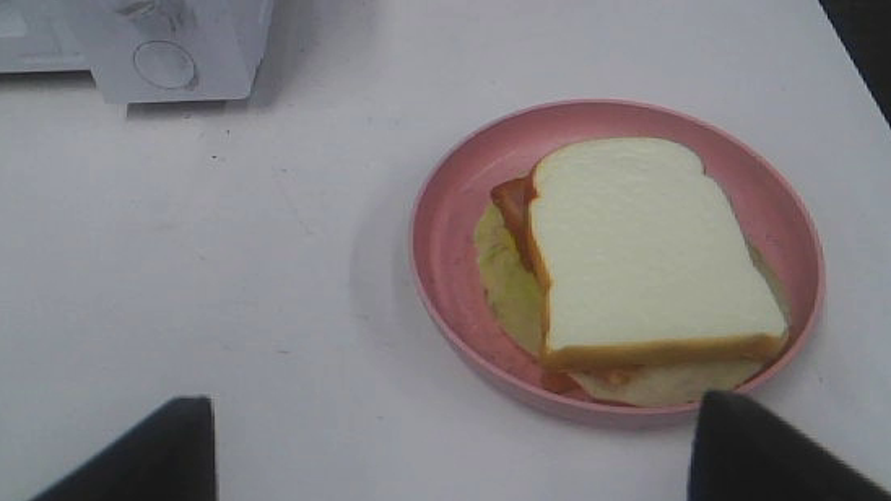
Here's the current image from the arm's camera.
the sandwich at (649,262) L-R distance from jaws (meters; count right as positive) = 0.099
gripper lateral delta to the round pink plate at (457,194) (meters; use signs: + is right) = 0.010
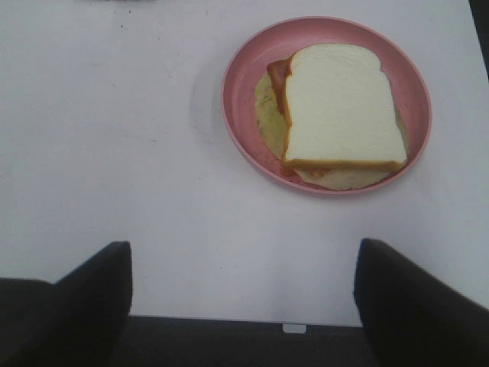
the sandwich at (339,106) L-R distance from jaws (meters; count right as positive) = 0.094
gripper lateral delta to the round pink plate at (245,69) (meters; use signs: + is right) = 0.008
